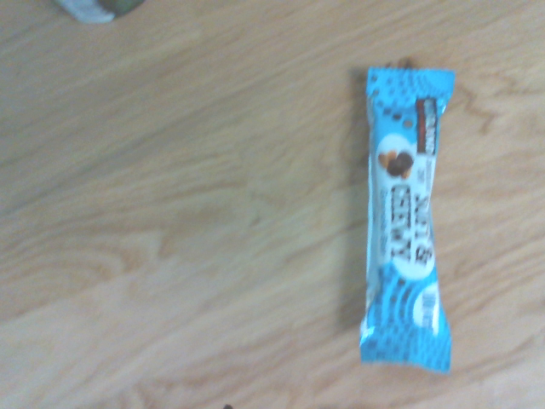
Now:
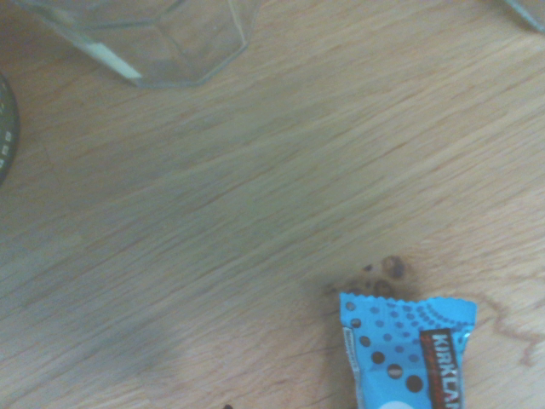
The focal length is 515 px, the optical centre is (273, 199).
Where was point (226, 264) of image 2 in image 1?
[293, 58]
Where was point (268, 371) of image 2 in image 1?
[316, 126]
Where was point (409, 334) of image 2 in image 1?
[409, 98]
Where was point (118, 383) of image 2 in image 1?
[218, 128]
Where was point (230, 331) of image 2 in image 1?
[293, 100]
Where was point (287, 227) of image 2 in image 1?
[336, 36]
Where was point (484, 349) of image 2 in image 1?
[459, 119]
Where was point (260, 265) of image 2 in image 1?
[316, 60]
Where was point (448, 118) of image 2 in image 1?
out of view
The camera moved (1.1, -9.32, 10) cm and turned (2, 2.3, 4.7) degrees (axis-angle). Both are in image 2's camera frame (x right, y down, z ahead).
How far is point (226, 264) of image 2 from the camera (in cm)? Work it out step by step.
Match in image 1: (293, 58)
Lens distortion: small
Without the rotation = (293, 58) rotated by (-2, -2.3, -4.7) degrees = (261, 77)
Disparity in y = 77 − 264 = -187 px
Pixels from centre = 77 − 199 = -122 px
Depth = (focal length × move down − pixels from centre × move ahead) / disparity = (515 × (-9.32) − (-122) × 10) / (-187) = (-4799.8 − (-1220)) / (-187) = -3579.8 / (-187) = 19.1 cm
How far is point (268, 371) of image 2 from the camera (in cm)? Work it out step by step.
Match in image 1: (316, 126)
Lens distortion: small
Without the rotation = (316, 126) rotated by (-2, -2.3, -4.7) degrees = (290, 142)
Disparity in y = 142 − 371 = -229 px
Pixels from centre = 142 − 199 = -57 px
Depth = (focal length × move down − pixels from centre × move ahead) / disparity = (515 × (-9.32) − (-57) × 10) / (-229) = (-4799.8 − (-570)) / (-229) = -4229.8 / (-229) = 18.5 cm
